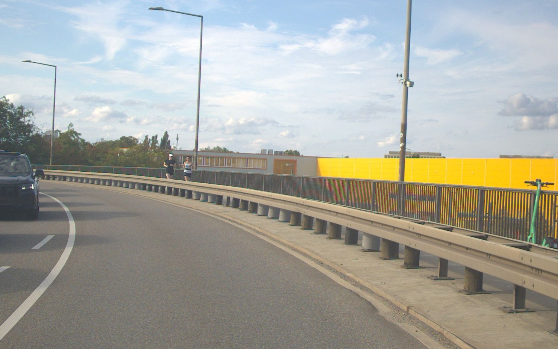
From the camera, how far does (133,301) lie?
10954mm

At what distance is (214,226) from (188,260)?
25.3ft

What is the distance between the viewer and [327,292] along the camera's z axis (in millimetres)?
11797

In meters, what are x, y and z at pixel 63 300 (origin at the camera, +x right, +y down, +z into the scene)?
(-2.28, 1.33, 10.85)

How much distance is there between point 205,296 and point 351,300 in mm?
1629

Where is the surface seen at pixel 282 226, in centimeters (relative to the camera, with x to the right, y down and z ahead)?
(7, 112, 2230)

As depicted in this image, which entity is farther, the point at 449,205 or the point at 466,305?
the point at 449,205

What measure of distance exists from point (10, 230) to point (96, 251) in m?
5.54

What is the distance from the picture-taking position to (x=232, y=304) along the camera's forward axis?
35.3 ft

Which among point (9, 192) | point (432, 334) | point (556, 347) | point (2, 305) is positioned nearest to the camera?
point (556, 347)

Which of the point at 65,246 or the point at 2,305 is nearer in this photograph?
the point at 2,305

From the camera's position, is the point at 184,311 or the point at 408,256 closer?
the point at 184,311

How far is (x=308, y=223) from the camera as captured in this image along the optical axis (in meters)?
22.6

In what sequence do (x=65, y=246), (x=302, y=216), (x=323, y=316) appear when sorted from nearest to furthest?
1. (x=323, y=316)
2. (x=65, y=246)
3. (x=302, y=216)

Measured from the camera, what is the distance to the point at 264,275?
1363 centimetres

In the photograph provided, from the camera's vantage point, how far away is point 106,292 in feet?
39.4

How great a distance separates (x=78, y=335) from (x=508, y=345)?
3626 mm

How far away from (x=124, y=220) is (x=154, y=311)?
595 inches

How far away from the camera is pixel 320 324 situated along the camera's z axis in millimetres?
9532

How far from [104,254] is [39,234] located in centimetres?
444

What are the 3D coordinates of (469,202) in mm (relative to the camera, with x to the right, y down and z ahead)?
(3741, 538, 20126)

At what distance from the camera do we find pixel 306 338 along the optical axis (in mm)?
8781

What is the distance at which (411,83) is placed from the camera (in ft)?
81.8
